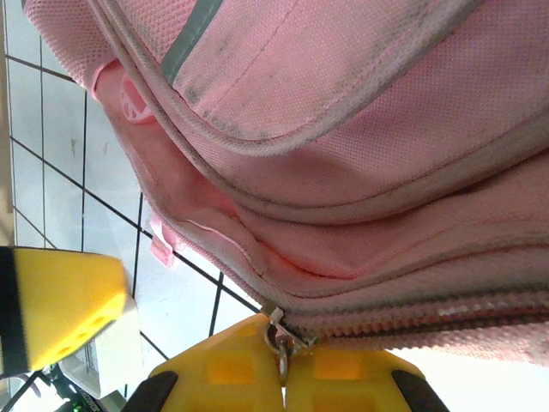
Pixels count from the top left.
Query: Work out whether the point at [58, 338] or the point at [189, 313] is the more distant one.
Result: The point at [189, 313]
Query: What's the length of the vector from the point at [102, 149] to the point at [365, 293]?
Result: 11.9 inches
Query: What's the 3D distance the point at [373, 231] to the point at [58, 338]?
Result: 5.8 inches
